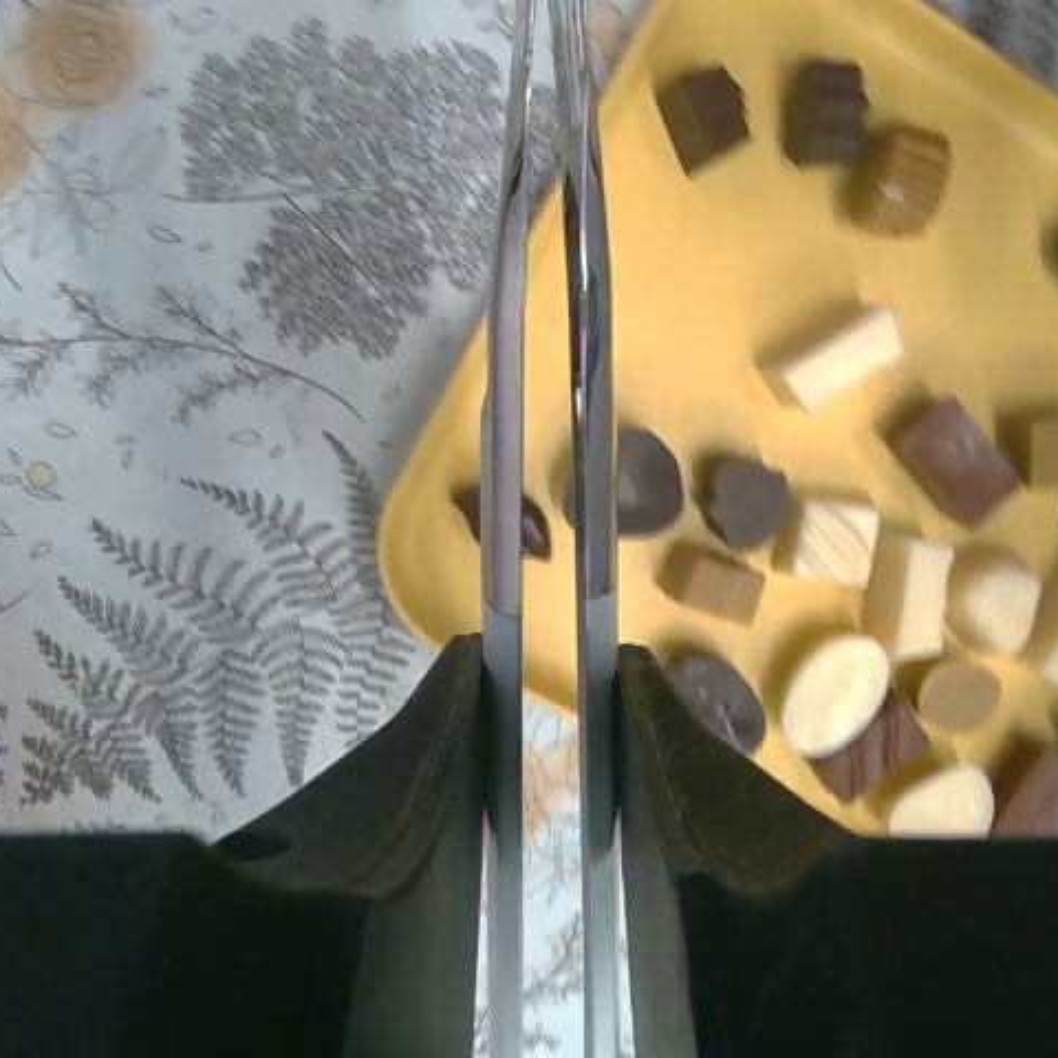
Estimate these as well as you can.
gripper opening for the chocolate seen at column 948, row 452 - 2.3 cm
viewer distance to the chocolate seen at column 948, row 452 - 27.1 cm
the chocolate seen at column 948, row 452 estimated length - 3.6 cm
